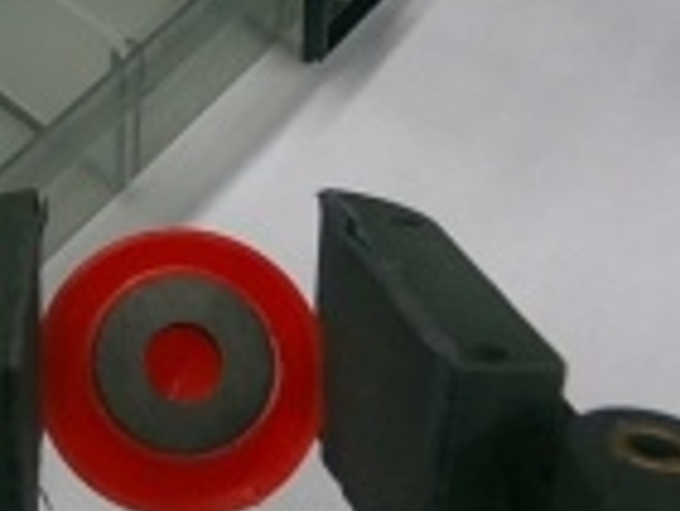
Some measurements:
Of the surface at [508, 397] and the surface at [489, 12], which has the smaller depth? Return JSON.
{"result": "surface at [508, 397]"}
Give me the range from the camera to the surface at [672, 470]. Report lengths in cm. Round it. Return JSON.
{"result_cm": 7}
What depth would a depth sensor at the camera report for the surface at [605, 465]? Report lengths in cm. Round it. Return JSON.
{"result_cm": 7}
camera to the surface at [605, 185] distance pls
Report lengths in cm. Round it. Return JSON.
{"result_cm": 22}
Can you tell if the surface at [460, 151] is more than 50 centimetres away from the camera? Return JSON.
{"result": false}
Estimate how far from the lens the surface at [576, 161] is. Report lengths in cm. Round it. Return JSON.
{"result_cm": 22}
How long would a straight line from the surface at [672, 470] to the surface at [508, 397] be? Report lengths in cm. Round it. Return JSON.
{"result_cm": 1}
